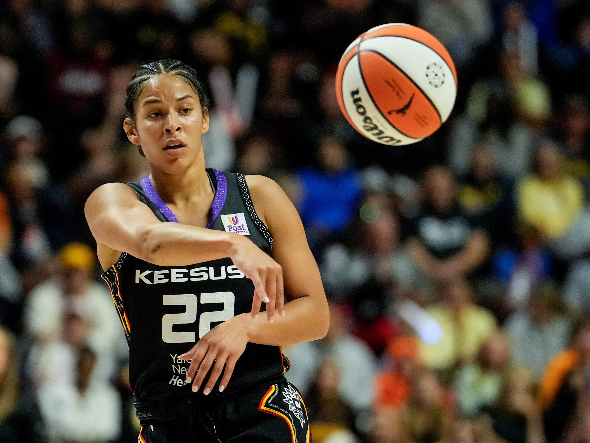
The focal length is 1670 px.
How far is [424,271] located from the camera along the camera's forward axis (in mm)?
19817

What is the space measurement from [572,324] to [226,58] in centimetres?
600

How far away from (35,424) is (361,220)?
6.25 metres

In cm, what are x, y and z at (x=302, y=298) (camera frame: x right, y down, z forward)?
(3, 33, 723)

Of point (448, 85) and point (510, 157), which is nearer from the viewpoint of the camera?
point (448, 85)

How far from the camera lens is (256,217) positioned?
7.46m

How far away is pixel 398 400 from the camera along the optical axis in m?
17.3

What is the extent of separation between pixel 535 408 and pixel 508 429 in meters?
0.81

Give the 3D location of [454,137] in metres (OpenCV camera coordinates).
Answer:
(2.19, -1.15, 22.94)

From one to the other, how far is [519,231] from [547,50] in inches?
210

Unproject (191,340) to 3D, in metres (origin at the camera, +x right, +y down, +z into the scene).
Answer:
(-0.43, 0.49, 6.93)

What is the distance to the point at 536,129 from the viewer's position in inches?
915

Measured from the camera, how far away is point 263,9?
2419cm

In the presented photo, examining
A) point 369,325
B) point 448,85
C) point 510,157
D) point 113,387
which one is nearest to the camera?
point 448,85

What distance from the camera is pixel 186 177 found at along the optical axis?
7.59 metres

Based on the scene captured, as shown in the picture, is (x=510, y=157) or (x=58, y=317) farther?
(x=510, y=157)

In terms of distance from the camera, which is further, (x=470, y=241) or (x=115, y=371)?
(x=470, y=241)

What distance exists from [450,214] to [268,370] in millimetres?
13506

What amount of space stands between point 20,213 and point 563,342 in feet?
20.6

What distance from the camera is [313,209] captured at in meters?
20.6

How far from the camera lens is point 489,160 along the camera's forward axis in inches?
854

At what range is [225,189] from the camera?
761 centimetres

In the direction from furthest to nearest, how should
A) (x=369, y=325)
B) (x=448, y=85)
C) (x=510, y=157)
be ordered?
1. (x=510, y=157)
2. (x=369, y=325)
3. (x=448, y=85)
